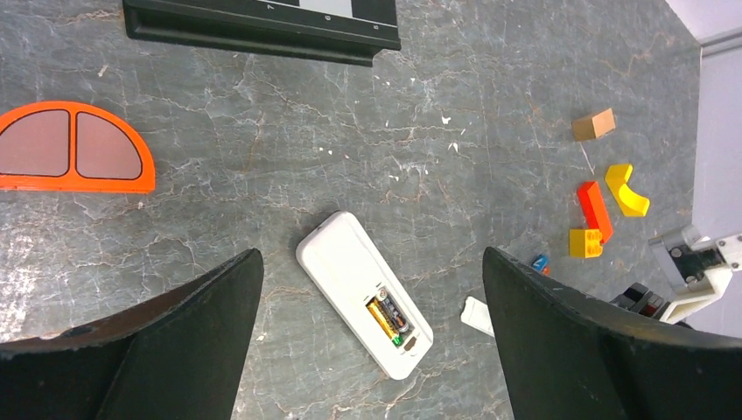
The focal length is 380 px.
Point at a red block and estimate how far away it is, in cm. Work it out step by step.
Position in the image: (588, 192)
Edge pixels: (585, 182), (605, 243)
Apparent size = √((605 − 585)² + (243 − 182)²) = 64 px
Physical size ≈ 7.9 cm
Distance = focal length × physical size / apparent size = 380 × 7.9 / 64 = 46.9 cm
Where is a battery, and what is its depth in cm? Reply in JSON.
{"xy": [382, 297], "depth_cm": 26.9}
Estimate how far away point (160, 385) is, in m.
0.078
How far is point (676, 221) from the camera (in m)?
0.619
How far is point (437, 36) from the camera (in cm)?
32.6
